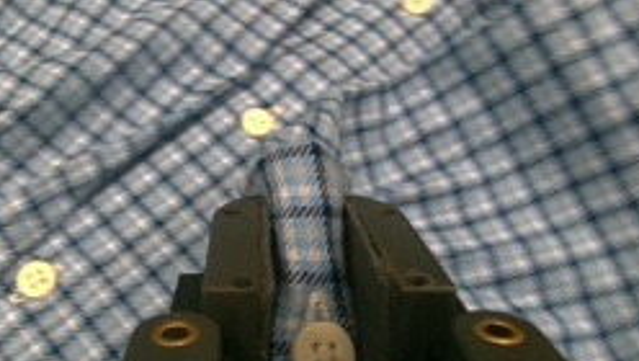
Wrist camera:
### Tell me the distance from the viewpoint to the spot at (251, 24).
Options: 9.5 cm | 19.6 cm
19.6 cm

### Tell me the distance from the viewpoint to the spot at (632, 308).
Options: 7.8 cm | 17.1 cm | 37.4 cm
17.1 cm

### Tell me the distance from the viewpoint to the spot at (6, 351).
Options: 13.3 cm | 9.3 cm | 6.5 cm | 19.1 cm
13.3 cm

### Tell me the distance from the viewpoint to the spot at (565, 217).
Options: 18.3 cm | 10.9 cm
18.3 cm

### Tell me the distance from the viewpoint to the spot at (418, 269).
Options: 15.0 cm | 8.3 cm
8.3 cm

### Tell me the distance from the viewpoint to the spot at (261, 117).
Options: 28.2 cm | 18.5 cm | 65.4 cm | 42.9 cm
18.5 cm

